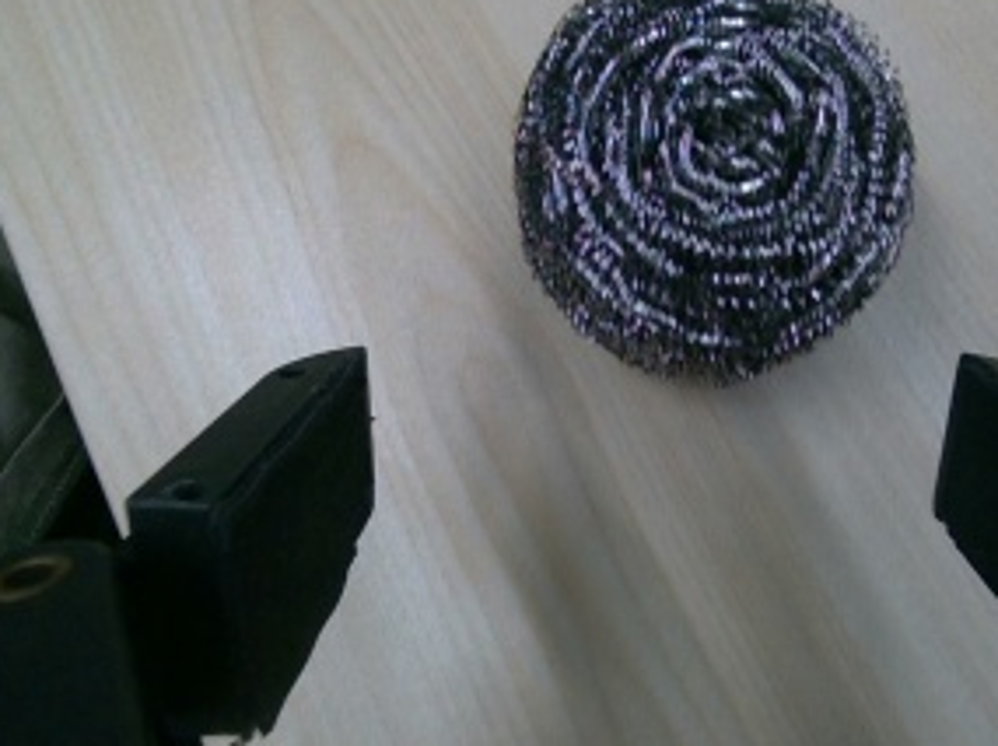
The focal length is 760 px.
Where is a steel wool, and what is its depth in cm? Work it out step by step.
Location: (716, 176)
Endpoints: (521, 199), (911, 160)
Size in the image = sqrt((911 - 521)^2 + (199 - 160)^2) = 392 px
True size: about 5.7 cm
Depth = focal length * true size / size in the image = 760 * 5.7 / 392 = 11.1 cm
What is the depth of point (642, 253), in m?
0.106
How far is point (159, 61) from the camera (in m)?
0.157
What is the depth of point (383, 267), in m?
0.146
